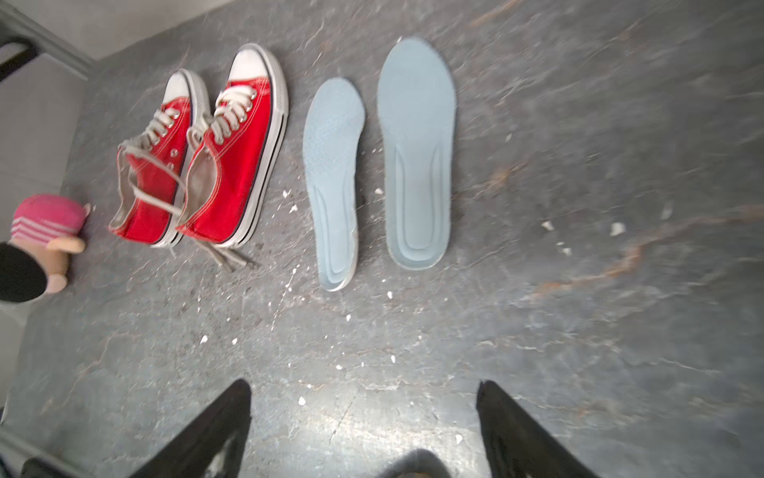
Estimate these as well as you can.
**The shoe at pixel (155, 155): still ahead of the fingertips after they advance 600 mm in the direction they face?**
No

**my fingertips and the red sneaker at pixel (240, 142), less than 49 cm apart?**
Yes

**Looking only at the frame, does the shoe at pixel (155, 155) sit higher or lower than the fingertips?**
The shoe at pixel (155, 155) is higher in the frame.

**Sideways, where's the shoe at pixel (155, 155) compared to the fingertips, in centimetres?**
Maybe 30.5 cm left.

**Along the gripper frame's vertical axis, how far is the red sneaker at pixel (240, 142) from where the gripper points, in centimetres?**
It's 4.2 cm up in the gripper's frame.

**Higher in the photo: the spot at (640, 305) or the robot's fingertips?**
The spot at (640, 305) is higher in the photo.

